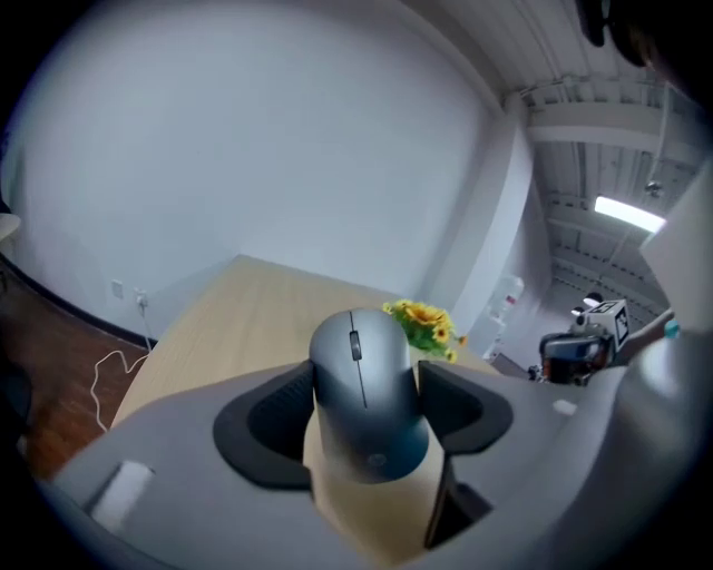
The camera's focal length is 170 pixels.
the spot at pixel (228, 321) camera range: 0.30 meters.
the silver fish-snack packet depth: Not found.
